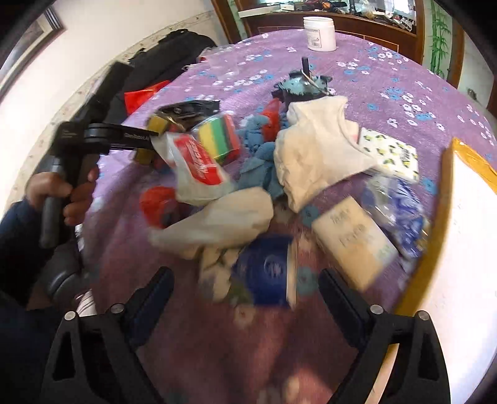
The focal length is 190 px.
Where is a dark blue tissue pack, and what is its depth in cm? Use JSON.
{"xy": [268, 272], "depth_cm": 13.5}
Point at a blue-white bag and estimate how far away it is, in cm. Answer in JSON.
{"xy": [400, 214], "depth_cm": 11.2}
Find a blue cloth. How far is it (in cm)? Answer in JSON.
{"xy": [259, 162], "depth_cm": 16.5}
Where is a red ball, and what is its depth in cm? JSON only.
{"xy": [155, 206], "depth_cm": 18.3}
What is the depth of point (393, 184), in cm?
12.6
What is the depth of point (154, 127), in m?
0.237
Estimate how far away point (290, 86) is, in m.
0.184
